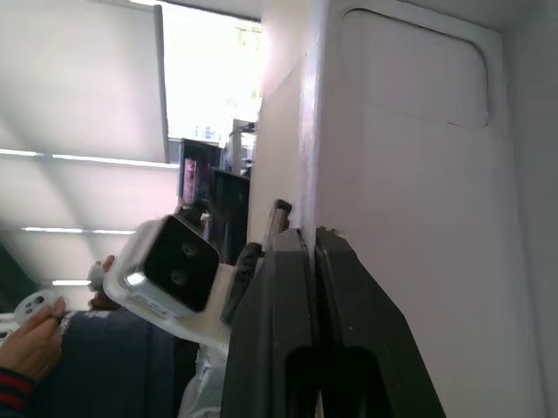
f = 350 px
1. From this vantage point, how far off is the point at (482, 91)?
approximately 15.1 centimetres
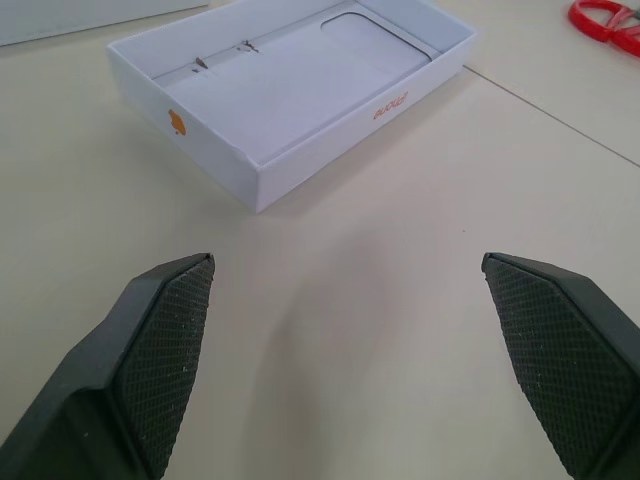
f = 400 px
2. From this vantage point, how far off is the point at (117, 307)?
approximately 6.7 centimetres
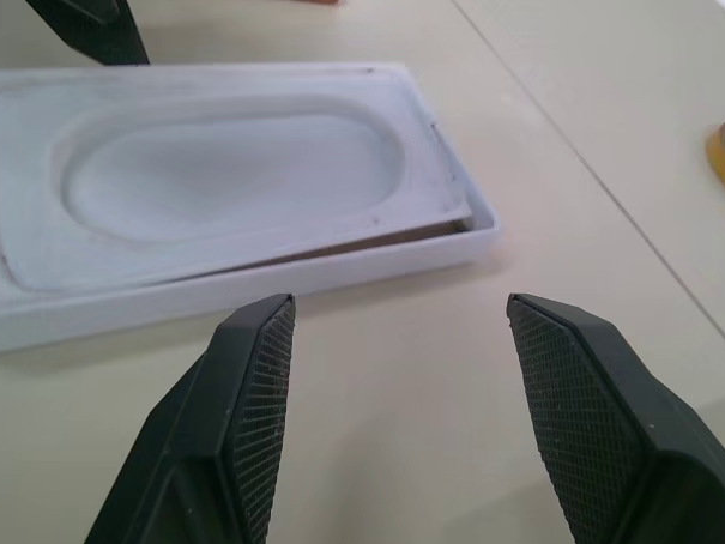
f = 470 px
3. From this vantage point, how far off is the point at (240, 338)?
approximately 7.3 centimetres
